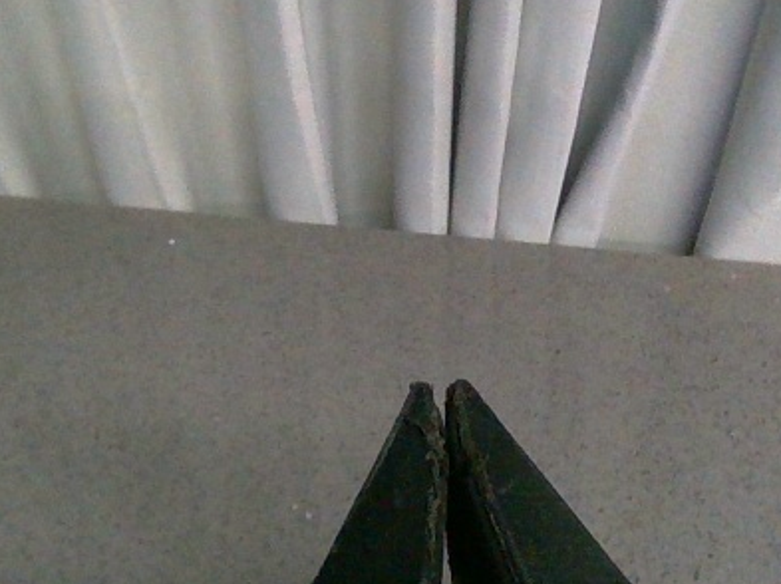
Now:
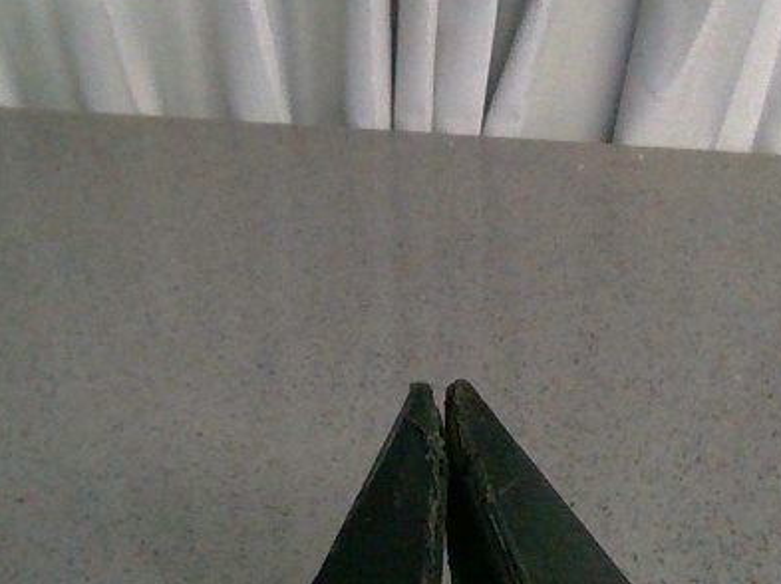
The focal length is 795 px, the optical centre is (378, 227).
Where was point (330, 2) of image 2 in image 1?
[384, 100]
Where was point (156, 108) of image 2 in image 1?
[186, 204]
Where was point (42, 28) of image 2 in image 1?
[61, 118]
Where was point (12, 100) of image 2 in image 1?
[28, 191]
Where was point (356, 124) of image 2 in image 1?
[410, 227]
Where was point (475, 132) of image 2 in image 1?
[545, 239]
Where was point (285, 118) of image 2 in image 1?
[330, 219]
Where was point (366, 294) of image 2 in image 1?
hidden
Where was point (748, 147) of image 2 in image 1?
out of view
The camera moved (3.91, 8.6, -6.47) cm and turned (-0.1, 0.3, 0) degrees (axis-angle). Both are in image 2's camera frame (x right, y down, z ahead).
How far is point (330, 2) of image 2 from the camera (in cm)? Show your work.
Match in image 1: (384, 100)
Lens distortion: small
With the camera's turn undone = (384, 100) rotated by (0.1, -0.3, 0) degrees = (380, 99)
Shift in y = 99 − 2 = 97 px
Pixels from centre = 99 − 227 = -128 px
Depth = (focal length × move down − pixels from centre × move ahead) ÷ shift = (795 × 8.6 − (-128) × (-6.47)) ÷ 97 = (6837 − 828.16) ÷ 97 = 6008.84 ÷ 97 = 61.9 cm
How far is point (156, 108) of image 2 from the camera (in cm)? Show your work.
Match in image 1: (186, 204)
Lens distortion: small
With the camera's turn undone = (186, 204) rotated by (0.1, -0.3, 0) degrees = (182, 203)
Shift in y = 203 − 108 = 95 px
Pixels from centre = 203 − 227 = -24 px
Depth = (focal length × move down − pixels from centre × move ahead) ÷ shift = (795 × 8.6 − (-24) × (-6.47)) ÷ 95 = (6837 − 155.28) ÷ 95 = 6681.72 ÷ 95 = 70.3 cm
